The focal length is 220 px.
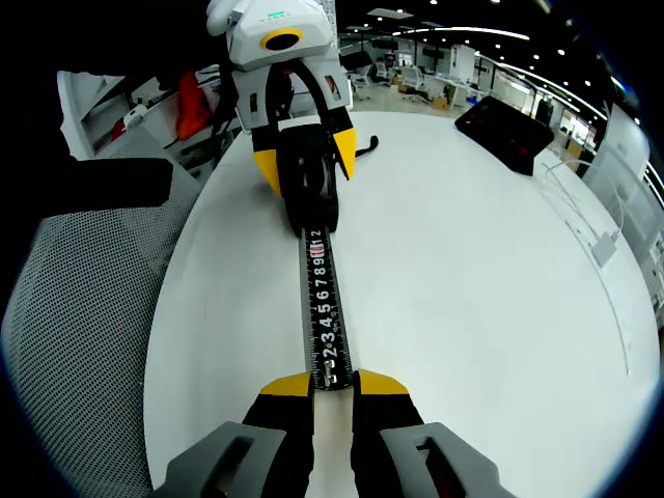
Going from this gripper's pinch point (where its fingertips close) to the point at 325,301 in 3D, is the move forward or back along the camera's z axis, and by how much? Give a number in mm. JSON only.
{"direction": "forward", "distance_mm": 23}

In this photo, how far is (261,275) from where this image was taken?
0.588ft

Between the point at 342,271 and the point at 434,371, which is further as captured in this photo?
the point at 342,271

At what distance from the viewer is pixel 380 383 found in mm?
86

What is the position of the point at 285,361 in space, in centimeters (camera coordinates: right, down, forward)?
(-3.3, 6.7, 13.6)

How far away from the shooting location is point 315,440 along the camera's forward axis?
10.1 centimetres

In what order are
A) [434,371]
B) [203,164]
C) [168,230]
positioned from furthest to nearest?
[203,164], [168,230], [434,371]

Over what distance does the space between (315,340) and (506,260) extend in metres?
0.186

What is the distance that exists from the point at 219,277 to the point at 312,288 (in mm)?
93

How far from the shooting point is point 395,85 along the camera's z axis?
2863 mm

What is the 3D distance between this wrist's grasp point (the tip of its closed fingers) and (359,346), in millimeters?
19

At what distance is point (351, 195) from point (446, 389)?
0.678ft

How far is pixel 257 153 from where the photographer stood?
0.173 m

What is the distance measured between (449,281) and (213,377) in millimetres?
198

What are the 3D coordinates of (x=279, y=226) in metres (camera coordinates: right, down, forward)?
(-0.055, -0.036, 0.213)

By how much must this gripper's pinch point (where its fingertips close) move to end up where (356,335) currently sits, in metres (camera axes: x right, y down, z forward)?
(0.011, -0.012, 0.018)

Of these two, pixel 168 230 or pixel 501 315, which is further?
pixel 168 230

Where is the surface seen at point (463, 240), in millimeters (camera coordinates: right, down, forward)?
(122, -22, 184)

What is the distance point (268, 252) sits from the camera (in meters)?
0.194

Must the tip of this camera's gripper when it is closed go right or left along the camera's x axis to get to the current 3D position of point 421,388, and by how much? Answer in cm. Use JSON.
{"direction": "right", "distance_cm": 5.1}

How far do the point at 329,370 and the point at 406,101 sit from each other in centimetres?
395.7

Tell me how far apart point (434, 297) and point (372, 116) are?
46.4 centimetres

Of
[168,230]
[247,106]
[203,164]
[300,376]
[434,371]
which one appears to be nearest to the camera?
[300,376]

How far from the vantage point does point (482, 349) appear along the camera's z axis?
0.123 meters

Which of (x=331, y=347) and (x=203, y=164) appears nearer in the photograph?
(x=331, y=347)

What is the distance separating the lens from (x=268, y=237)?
0.206 metres

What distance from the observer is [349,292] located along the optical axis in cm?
16.5
